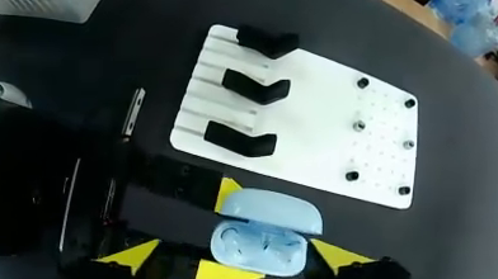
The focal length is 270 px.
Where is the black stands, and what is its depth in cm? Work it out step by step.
Pixel: (242, 137)
Endpoints: (204, 133), (274, 148)
Apparent span = sqrt((274 - 204)**2 + (148 - 133)**2) = 72 px
True span ~ 6.5 cm
Depth = focal length * true span / apparent span = 270 * 6.5 / 72 = 24.4 cm
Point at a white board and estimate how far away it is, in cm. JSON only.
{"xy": [362, 126], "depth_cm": 28.9}
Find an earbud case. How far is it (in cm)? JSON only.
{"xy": [261, 233], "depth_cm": 12.3}
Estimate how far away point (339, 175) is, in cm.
28.3
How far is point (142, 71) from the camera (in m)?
0.285
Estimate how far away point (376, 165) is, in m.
0.291
